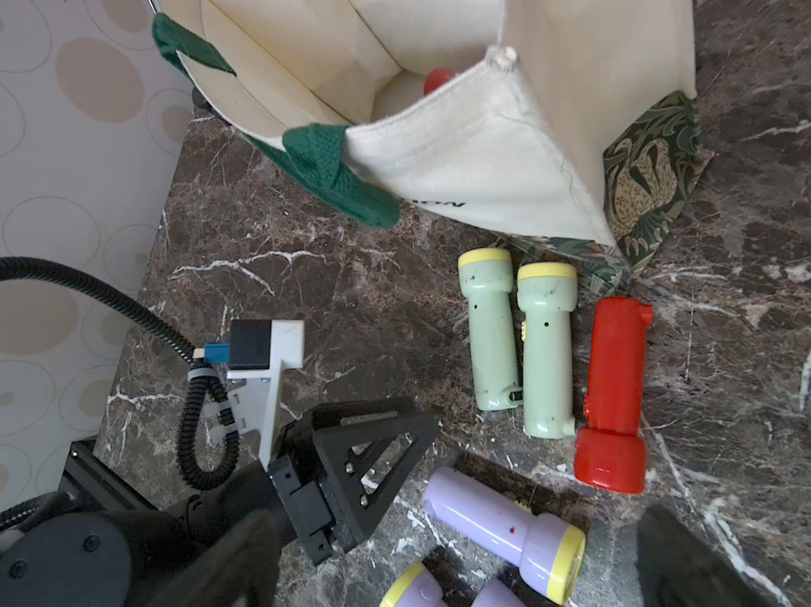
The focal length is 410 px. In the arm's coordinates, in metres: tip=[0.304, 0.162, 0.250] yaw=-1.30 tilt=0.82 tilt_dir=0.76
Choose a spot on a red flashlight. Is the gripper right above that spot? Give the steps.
Red flashlight: pixel (610, 445)
Where the gripper would land: (595, 452)
Gap right in the image ≈ 0.010 m
Gap up in the image ≈ 0.006 m
Image right, in the arm's axes = (cos(yaw), sin(yaw)) = (cos(-1.30), sin(-1.30)) = (0.267, -0.964)
Image up, in the arm's axes = (-sin(yaw), cos(yaw)) = (0.964, 0.267)
Move = gap right * image right + gap up * image up = 0.010 * (0.267, -0.964) + 0.006 * (0.964, 0.267) = (0.008, -0.008) m
Goal = tip + move = (0.304, 0.162) + (0.008, -0.008) = (0.312, 0.154) m
Distance to move = sqrt(0.008^2 + (-0.008)^2) = 0.011 m
Lined up (within 0.02 m)? 0.011 < 0.02, so yes
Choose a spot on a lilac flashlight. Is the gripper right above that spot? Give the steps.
Lilac flashlight: pixel (537, 543)
Where the gripper would land: (595, 452)
Gap right in the image ≈ -0.041 m
Gap up in the image ≈ -0.056 m
Image right, in the arm's axes = (cos(yaw), sin(yaw)) = (cos(-1.30), sin(-1.30)) = (0.267, -0.964)
Image up, in the arm's axes = (-sin(yaw), cos(yaw)) = (0.964, 0.267)
Move = gap right * image right + gap up * image up = -0.041 * (0.267, -0.964) + (-0.056) * (0.964, 0.267) = (-0.065, 0.025) m
Goal = tip + move = (0.304, 0.162) + (-0.065, 0.025) = (0.239, 0.187) m
Distance to move = sqrt((-0.065)^2 + 0.025^2) = 0.070 m
Lined up (within 0.02 m)? 0.070 >= 0.02, so no
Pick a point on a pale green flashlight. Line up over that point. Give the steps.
Pale green flashlight: pixel (549, 277)
Where the gripper would land: (595, 452)
Gap right in the image ≈ -0.024 m
Gap up in the image ≈ 0.113 m
Image right, in the arm's axes = (cos(yaw), sin(yaw)) = (cos(-1.30), sin(-1.30)) = (0.267, -0.964)
Image up, in the arm's axes = (-sin(yaw), cos(yaw)) = (0.964, 0.267)
Move = gap right * image right + gap up * image up = -0.024 * (0.267, -0.964) + 0.113 * (0.964, 0.267) = (0.103, 0.053) m
Goal = tip + move = (0.304, 0.162) + (0.103, 0.053) = (0.407, 0.215) m
Distance to move = sqrt(0.103^2 + 0.053^2) = 0.116 m
Lined up before moving (within 0.02 m)? 0.116 >= 0.02, so no
